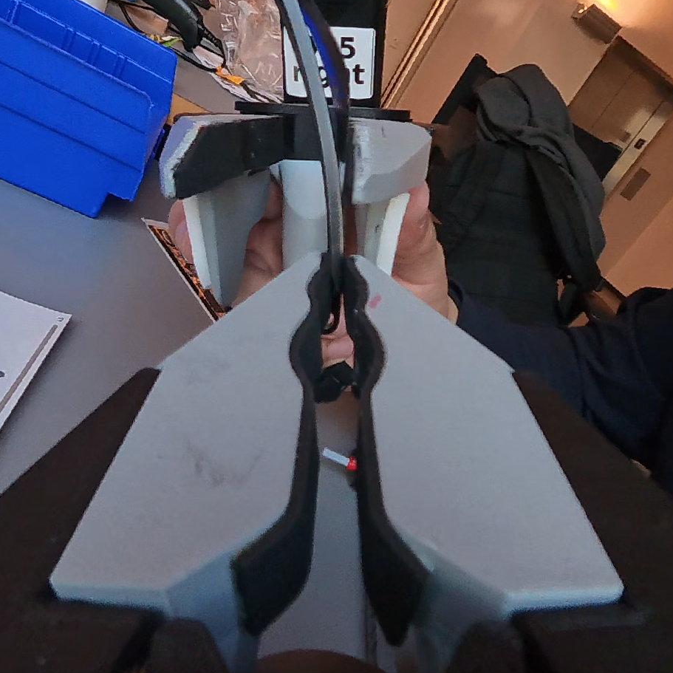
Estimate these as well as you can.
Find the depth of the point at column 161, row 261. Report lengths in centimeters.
43.1 cm
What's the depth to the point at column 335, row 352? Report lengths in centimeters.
25.8 cm
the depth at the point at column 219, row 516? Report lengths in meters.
0.073 m
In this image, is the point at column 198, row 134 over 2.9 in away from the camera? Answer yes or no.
yes
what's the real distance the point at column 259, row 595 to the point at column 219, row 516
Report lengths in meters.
0.010 m
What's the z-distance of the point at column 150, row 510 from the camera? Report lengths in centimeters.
7.4 cm
